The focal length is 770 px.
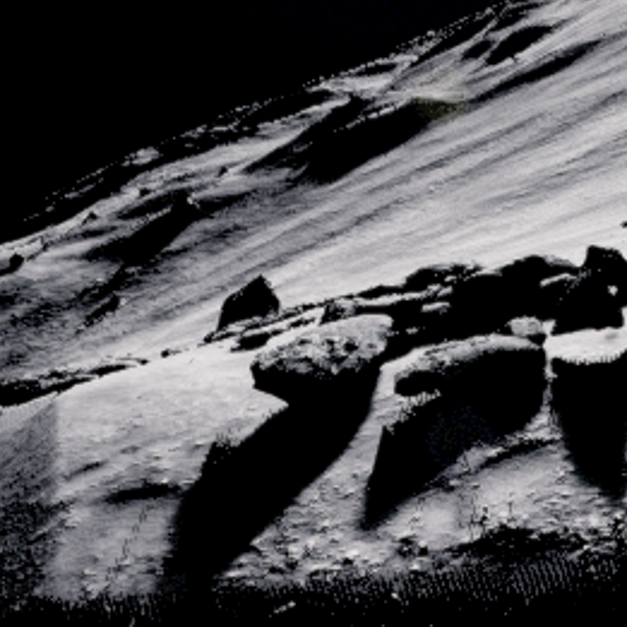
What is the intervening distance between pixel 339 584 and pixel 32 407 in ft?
41.1

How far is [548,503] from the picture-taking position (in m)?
4.70

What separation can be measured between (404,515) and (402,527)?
0.13 meters

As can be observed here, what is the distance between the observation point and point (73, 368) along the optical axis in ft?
59.1

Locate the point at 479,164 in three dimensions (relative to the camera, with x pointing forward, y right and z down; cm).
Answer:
(7583, 1715, -1530)

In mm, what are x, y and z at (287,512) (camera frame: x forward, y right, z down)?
(5950, -138, 1446)

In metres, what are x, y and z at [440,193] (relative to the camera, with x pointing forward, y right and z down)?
(70.96, 12.29, -11.45)

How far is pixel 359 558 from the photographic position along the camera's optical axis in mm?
5009

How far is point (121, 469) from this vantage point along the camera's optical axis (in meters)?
8.15

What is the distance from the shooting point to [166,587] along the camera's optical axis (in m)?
5.68

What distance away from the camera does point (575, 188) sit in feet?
147

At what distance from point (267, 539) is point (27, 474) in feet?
15.6

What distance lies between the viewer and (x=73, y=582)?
247 inches

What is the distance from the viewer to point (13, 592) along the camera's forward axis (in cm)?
682

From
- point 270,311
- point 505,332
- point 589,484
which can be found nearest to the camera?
point 589,484

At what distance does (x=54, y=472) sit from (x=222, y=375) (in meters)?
2.19

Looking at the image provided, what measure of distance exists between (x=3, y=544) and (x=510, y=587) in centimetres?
541

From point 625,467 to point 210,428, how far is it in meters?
4.66

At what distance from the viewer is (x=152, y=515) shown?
684cm

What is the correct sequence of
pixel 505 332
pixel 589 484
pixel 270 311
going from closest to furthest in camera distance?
pixel 589 484
pixel 505 332
pixel 270 311

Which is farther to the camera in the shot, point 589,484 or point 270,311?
point 270,311
